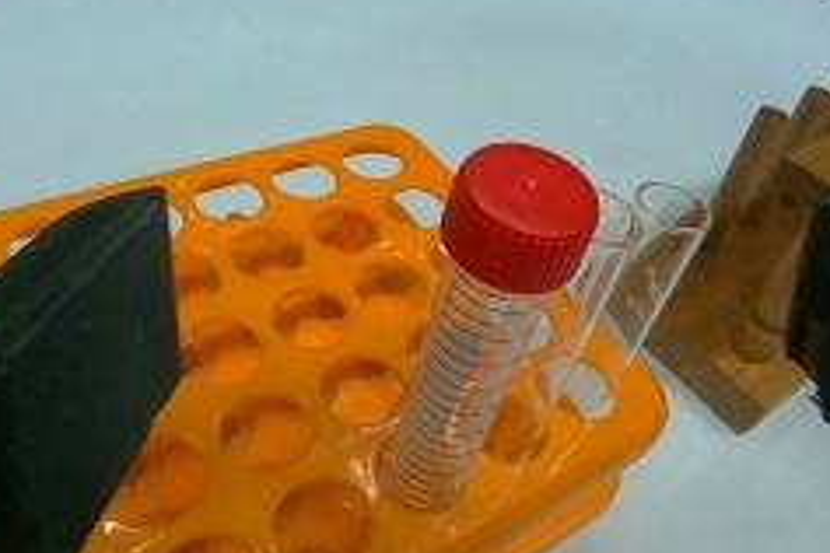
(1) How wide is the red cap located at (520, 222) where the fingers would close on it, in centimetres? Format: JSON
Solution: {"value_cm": 1.9}
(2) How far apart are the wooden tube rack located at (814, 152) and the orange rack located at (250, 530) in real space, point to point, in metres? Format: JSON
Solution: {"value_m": 0.166}
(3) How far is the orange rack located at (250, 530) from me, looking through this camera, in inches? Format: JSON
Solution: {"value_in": 5.4}
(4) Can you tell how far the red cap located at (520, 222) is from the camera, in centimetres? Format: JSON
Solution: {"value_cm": 9.9}
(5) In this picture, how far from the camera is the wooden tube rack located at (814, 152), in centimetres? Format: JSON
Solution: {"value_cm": 20.0}
